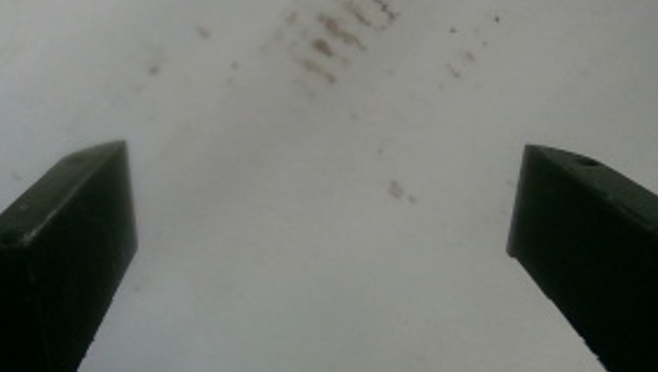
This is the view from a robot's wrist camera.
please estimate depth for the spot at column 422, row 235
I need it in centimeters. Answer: 26.7cm.
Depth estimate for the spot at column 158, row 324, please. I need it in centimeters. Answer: 26.6cm.
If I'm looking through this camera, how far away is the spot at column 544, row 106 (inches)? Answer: 10.3in.
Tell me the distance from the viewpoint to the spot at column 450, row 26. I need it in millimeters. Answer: 253mm.
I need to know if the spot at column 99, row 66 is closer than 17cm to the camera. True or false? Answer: False.
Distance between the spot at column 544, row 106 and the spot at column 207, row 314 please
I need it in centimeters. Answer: 20.1cm.
